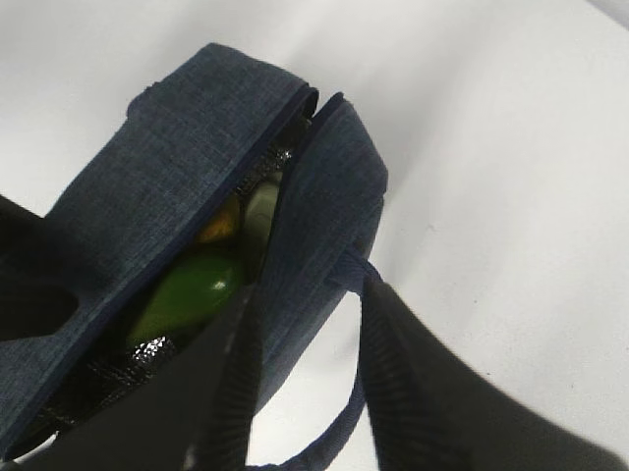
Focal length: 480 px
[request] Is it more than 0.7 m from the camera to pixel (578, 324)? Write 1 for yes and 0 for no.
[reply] 0
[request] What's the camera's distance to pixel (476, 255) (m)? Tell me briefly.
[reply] Somewhere near 0.411 m.
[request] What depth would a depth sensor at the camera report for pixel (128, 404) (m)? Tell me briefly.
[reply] Close to 0.071 m.
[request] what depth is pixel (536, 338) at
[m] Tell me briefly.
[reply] Maybe 0.404 m.
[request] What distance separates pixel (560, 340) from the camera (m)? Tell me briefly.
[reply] Estimated at 0.404 m.
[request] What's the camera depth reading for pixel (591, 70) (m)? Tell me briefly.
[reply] I'd estimate 0.431 m.
